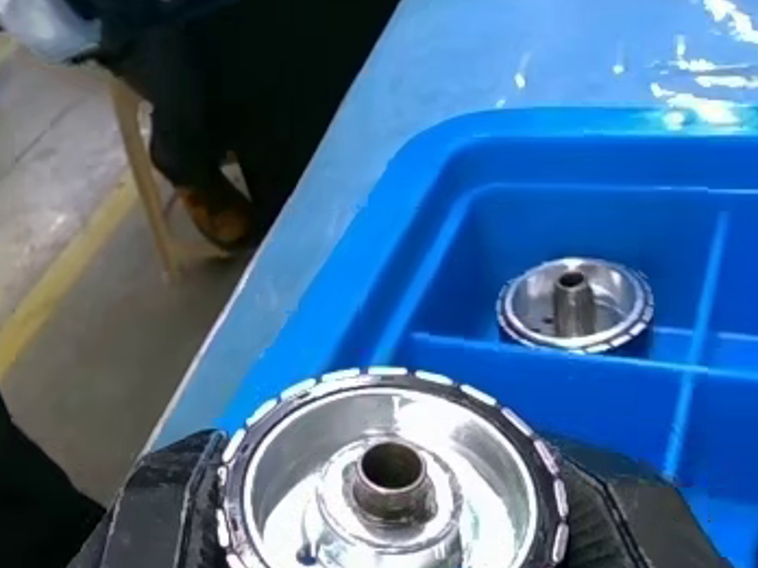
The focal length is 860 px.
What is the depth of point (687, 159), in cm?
17.5
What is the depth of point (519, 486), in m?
0.083
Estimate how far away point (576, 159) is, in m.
0.186
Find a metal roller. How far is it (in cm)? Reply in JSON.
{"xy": [393, 512], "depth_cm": 7.9}
